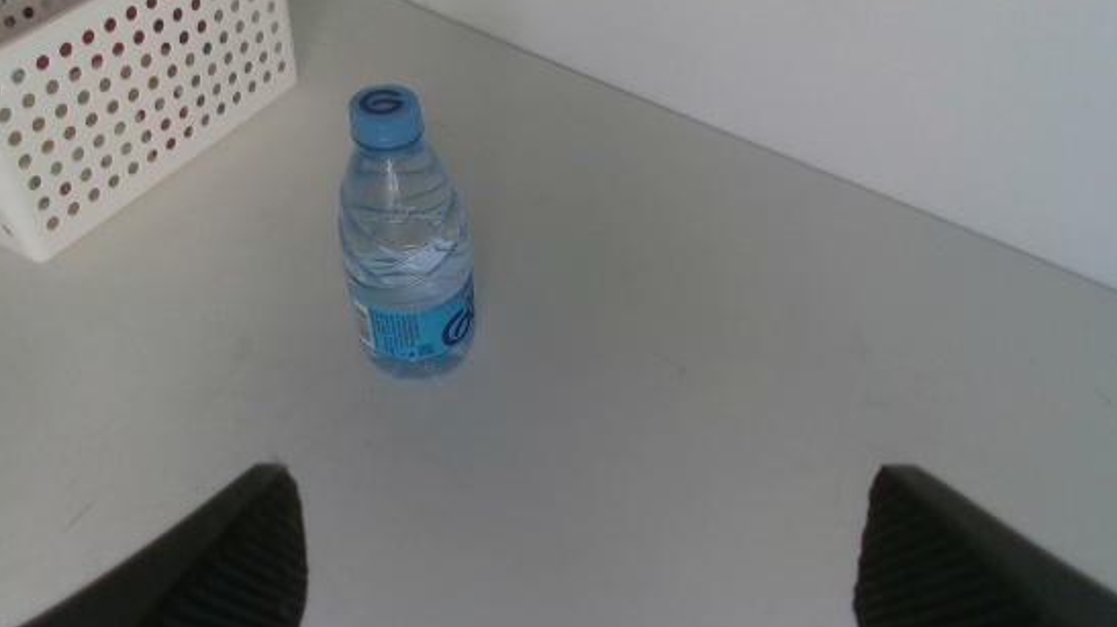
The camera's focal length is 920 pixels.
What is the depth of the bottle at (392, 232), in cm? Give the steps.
Actual size ≈ 6.1 cm
Edge pixels: (342, 240), (463, 222)
Apparent size = √((463 - 342)² + (240 - 222)²) = 122 px
Depth = focal length × actual size / apparent size = 920 × 6.1 / 122 = 46.0 cm
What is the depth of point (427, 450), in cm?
49.7
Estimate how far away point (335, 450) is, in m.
0.496
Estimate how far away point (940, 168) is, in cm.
60.5
